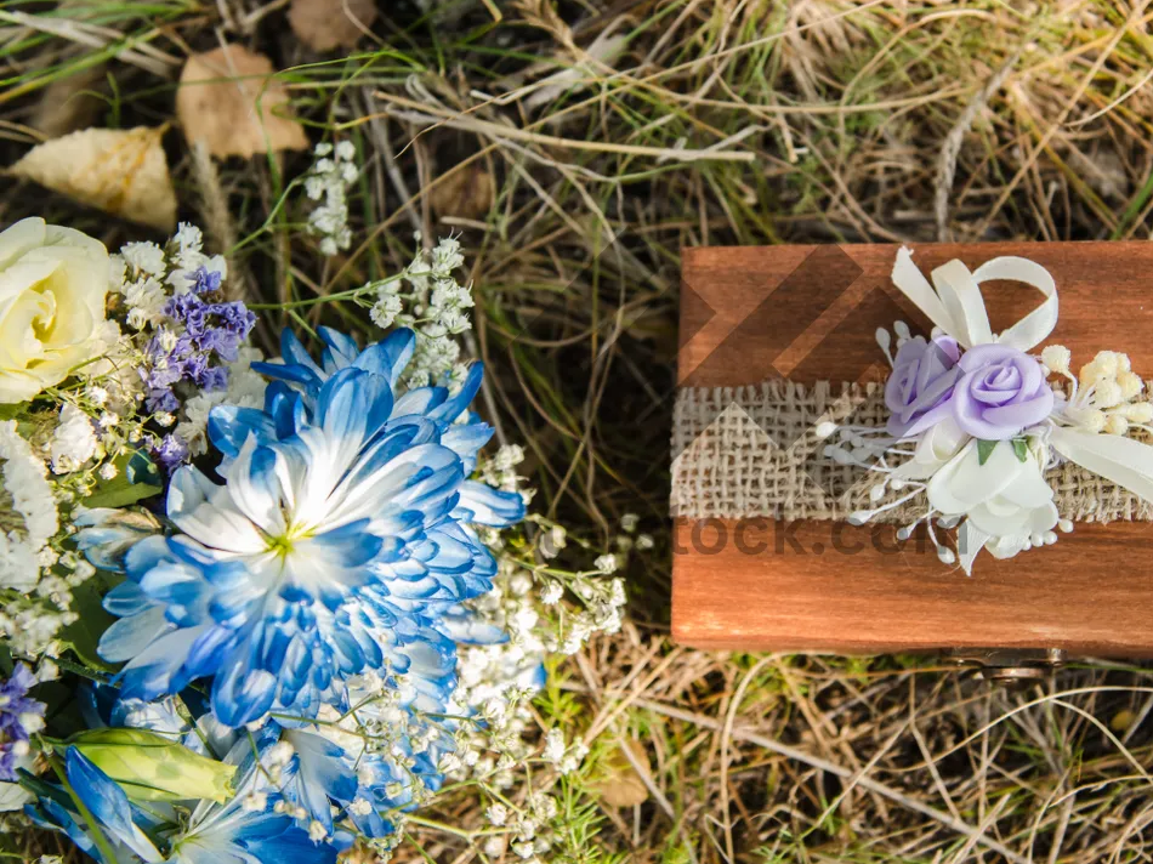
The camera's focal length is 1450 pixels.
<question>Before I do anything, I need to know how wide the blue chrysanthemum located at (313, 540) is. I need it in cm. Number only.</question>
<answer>11.0</answer>
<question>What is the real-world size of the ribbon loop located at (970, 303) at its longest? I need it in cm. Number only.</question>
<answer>4.5</answer>
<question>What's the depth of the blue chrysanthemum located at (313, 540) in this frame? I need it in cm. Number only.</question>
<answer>33.9</answer>
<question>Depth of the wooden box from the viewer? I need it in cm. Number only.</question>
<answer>40.5</answer>
